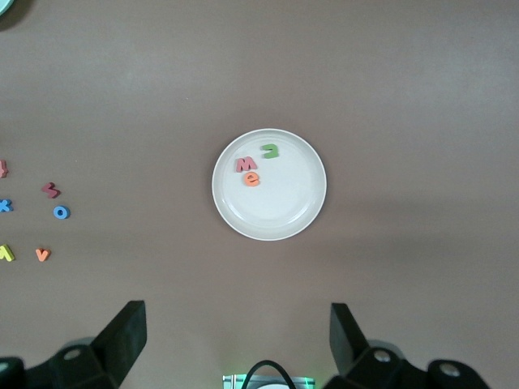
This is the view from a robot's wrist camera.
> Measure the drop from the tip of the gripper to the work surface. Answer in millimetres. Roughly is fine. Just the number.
413
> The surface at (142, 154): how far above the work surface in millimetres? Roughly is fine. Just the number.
0
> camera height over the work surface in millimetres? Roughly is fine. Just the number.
559
